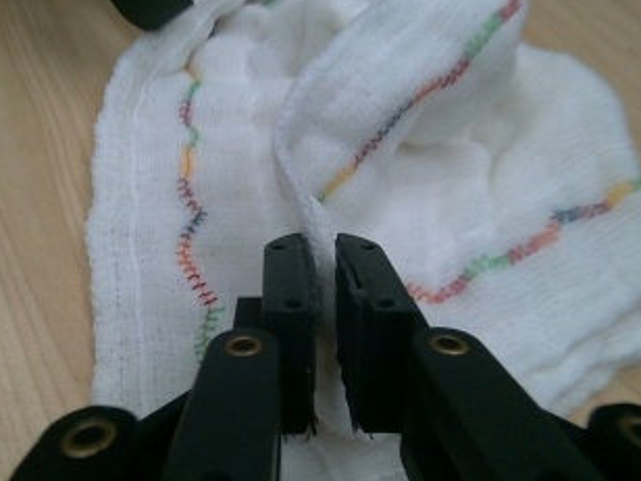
Compute the depth of point (x=440, y=186) in camera coordinates. Answer in mm.
=> Estimated at 155 millimeters.
Compute the depth of point (x=488, y=394) in camera coordinates. Answer in mm.
=> Estimated at 62 millimeters.
Compute the depth of point (x=21, y=438) in camera coordinates. Answer in mm.
=> Estimated at 99 millimeters.
Compute the depth of point (x=204, y=15) in camera coordinates. Answer in mm.
=> Estimated at 167 millimeters.
Compute the depth of point (x=17, y=373) in camera coordinates. Answer in mm.
=> Estimated at 105 millimeters.
Compute the depth of point (x=207, y=323) in camera coordinates. Answer in mm.
=> Estimated at 102 millimeters.
Range to point (x=513, y=240) (mm)?
=> That's 142 millimeters.
